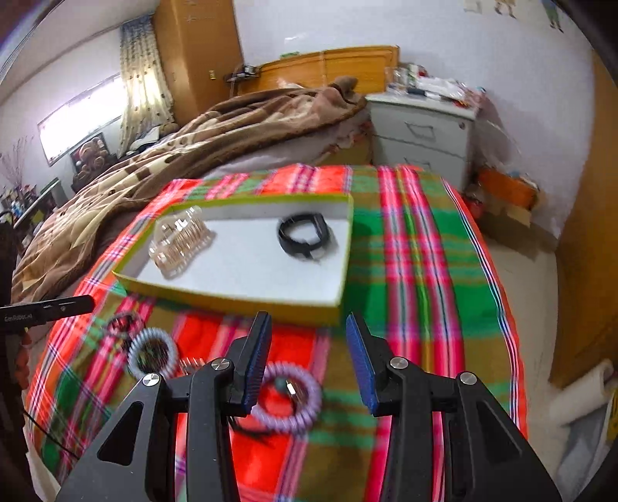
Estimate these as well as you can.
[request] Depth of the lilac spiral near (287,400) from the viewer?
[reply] 14.7 cm from the camera.
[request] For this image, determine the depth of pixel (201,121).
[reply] 113.9 cm from the camera.
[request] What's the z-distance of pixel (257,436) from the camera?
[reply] About 12.7 cm.
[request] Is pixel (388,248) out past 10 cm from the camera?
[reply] Yes
